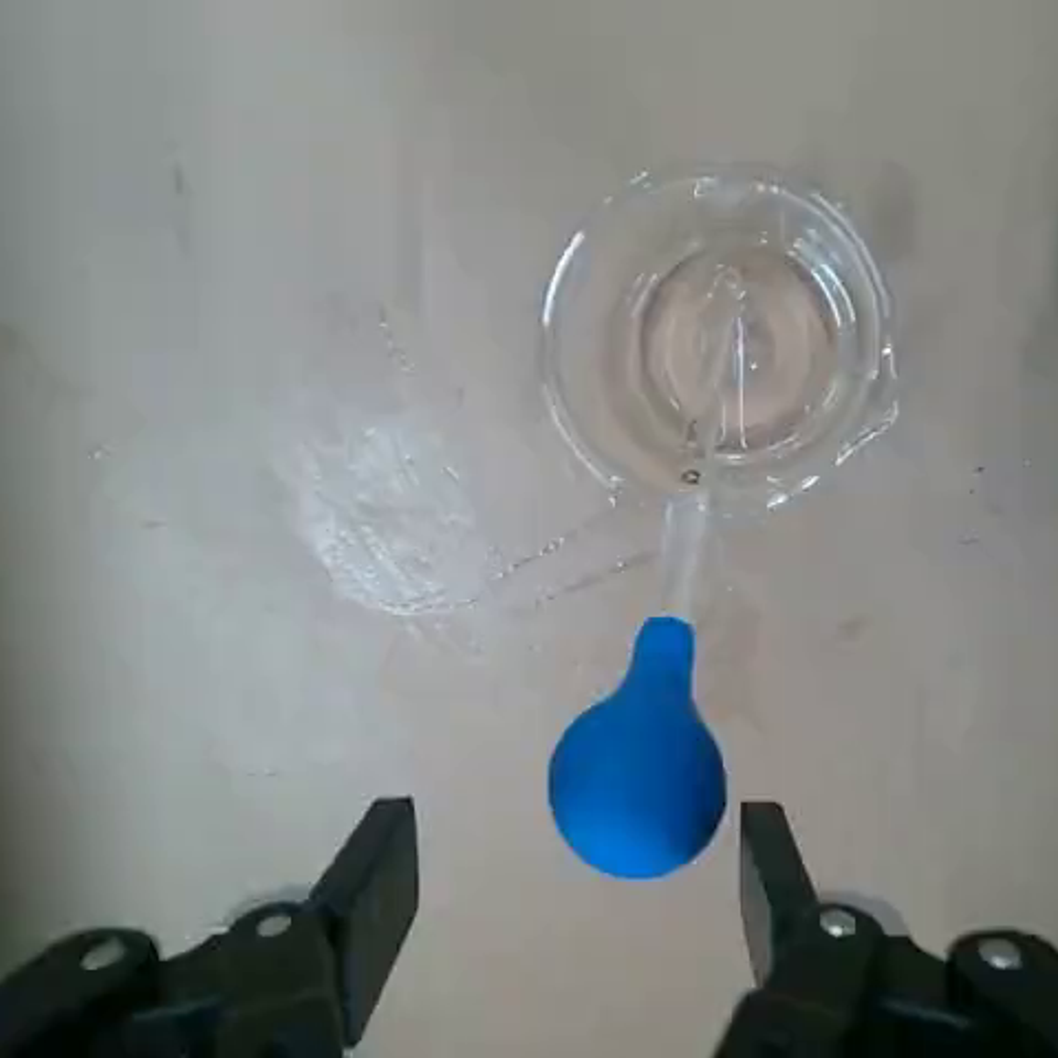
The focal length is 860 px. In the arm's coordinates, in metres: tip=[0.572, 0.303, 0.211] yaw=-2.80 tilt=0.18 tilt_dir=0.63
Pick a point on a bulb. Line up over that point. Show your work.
Bulb: at (638, 776)
Spot straight below the gripper: (582, 831)
Gap right in the image ~ 0.011 m
Gap up in the image ~ 0.013 m
Image right, in the arm's axes = (cos(yaw), sin(yaw)) = (cos(-2.80), sin(-2.80)) = (-0.942, -0.335)
Image up, in the arm's axes = (-sin(yaw), cos(yaw)) = (0.335, -0.942)
Move = gap right * image right + gap up * image up = 0.011 * (-0.942, -0.335) + 0.013 * (0.335, -0.942) = (-0.006, -0.016) m
Goal = tip + move = (0.572, 0.303) + (-0.006, -0.016) = (0.566, 0.287) m
Distance to move = sqrt((-0.006)**2 + (-0.016)**2) = 0.017 m
Lined up to begin with (within 0.02 m)? 0.017 < 0.02, so yes
